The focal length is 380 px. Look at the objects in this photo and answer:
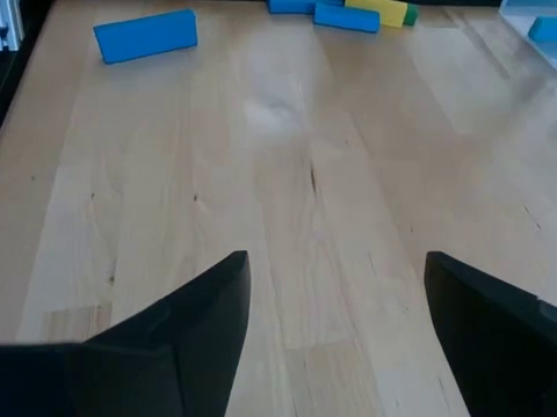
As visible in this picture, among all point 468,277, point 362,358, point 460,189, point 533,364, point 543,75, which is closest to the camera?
point 533,364

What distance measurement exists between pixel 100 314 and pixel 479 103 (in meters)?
0.373

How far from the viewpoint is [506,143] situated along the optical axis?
1.081ft

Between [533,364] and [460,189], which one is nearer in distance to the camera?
[533,364]

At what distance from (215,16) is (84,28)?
0.442ft

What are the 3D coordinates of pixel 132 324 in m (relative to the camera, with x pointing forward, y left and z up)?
(0.065, 0.024, -0.020)

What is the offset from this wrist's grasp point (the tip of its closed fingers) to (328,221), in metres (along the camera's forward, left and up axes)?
(0.158, -0.018, 0.008)

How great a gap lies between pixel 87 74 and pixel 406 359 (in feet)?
1.146

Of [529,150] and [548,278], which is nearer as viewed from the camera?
[548,278]

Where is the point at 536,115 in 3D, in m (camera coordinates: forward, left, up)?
(0.358, -0.260, 0.094)

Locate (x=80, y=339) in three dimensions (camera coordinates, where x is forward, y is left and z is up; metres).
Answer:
(0.210, 0.106, -0.071)

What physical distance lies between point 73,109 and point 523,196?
0.376 metres

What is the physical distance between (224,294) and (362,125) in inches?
11.10

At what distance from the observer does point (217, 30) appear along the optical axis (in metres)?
0.408

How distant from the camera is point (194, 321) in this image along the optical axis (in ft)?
0.215

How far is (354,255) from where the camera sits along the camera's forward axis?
251 mm

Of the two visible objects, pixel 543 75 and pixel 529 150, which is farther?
pixel 543 75

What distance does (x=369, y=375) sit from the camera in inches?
8.08

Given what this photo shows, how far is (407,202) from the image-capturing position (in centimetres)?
28.1

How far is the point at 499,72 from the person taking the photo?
0.400 metres

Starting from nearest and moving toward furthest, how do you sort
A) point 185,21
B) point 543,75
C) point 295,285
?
1. point 295,285
2. point 185,21
3. point 543,75

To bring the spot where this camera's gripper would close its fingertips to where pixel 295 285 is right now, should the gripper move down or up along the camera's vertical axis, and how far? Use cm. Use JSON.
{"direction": "down", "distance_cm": 3.0}

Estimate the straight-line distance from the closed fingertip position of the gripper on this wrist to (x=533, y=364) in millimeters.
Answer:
54

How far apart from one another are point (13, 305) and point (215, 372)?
0.660ft

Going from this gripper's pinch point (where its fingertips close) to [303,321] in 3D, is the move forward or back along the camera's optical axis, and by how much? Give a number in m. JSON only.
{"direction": "forward", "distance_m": 0.114}

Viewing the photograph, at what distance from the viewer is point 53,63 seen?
35.6cm

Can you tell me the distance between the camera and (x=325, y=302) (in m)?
0.230
